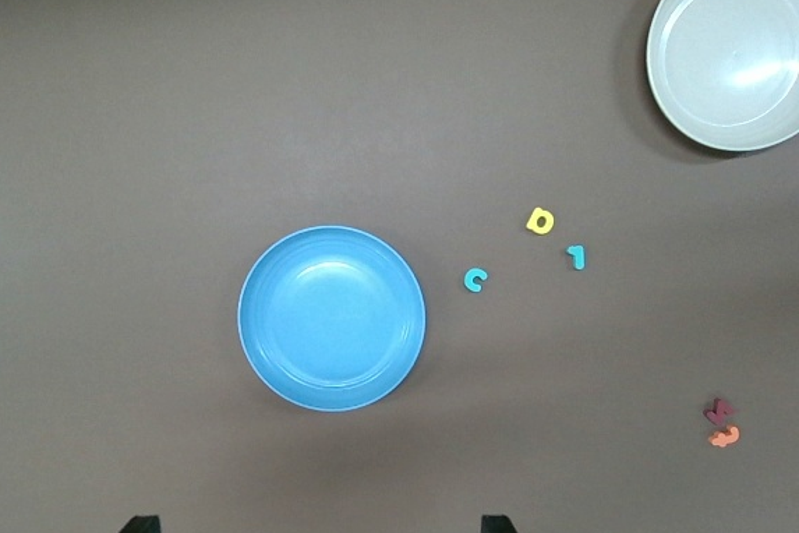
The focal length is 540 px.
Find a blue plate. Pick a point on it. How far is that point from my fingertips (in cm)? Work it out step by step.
Where the fingertips would meet: at (323, 527), depth ≈ 16.4 cm
Blue plate: at (332, 320), depth ≈ 58.8 cm
Ahead = object depth − fingertip depth = 58.8 − 16.4 = 42.4 cm
Right of the fingertips ≈ -1.6 cm
Down from the fingertips ≈ -6.5 cm
Total distance = √(ahead² + right² + down²) = √(42.4² + (-1.6)² + (-6.5)²) = 42.9 cm
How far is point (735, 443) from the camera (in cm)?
60.3
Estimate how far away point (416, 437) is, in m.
0.609
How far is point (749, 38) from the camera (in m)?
0.540
